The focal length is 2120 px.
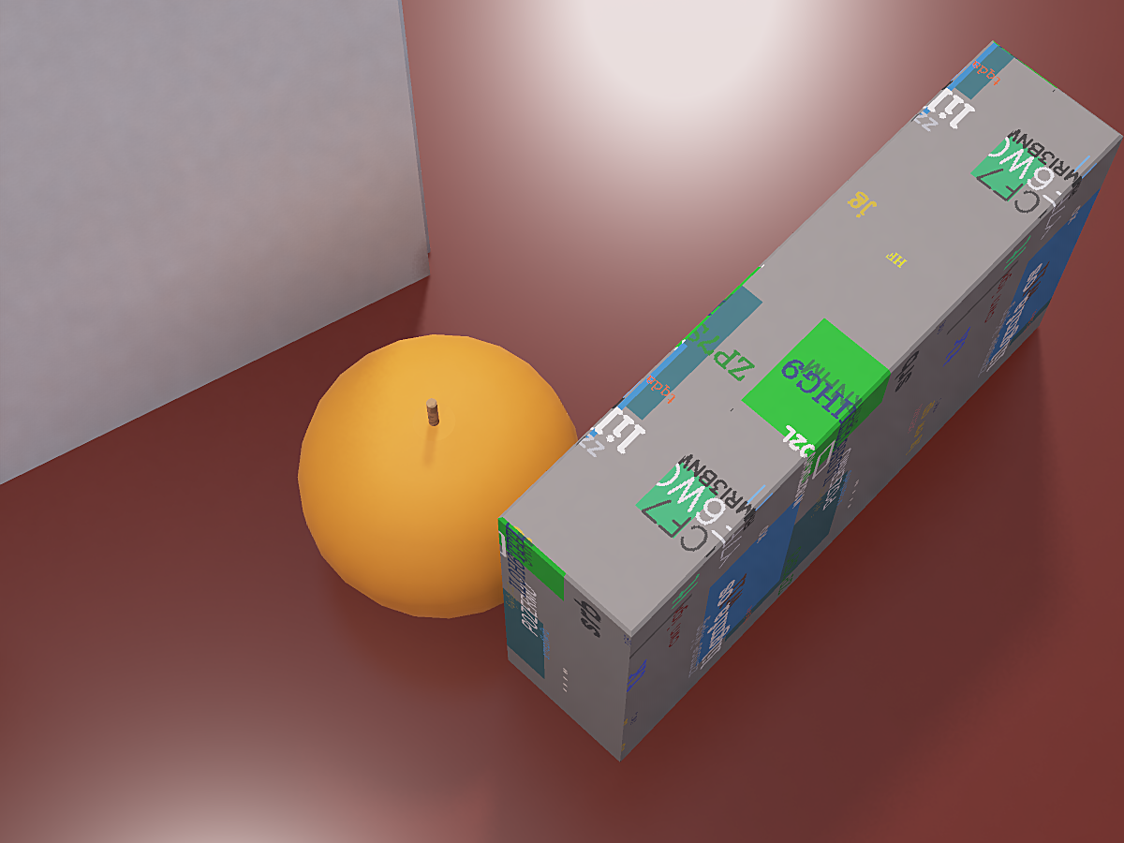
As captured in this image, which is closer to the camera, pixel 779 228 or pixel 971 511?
pixel 971 511

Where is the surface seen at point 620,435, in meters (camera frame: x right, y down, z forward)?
(0.013, 0.003, 0.463)

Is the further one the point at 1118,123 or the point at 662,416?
the point at 1118,123

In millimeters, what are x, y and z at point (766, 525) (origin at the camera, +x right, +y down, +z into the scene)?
(46, 23, 476)

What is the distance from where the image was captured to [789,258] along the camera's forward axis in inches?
18.94

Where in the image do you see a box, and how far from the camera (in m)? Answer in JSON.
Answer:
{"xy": [796, 399], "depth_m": 0.466}

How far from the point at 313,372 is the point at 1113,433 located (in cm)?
21.7

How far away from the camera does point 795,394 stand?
0.467 meters

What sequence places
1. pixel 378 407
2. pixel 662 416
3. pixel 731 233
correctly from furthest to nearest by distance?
pixel 731 233 > pixel 378 407 > pixel 662 416

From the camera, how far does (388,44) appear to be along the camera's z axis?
48.7 cm

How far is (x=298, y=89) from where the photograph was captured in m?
0.483

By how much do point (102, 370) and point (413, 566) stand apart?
10.3 cm

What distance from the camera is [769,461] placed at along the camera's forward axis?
0.460 metres

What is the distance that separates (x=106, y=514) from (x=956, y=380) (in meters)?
0.225

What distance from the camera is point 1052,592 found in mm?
552

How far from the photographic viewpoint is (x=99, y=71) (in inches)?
17.37

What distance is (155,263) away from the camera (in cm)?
51.3

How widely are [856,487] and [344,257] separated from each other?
0.147m
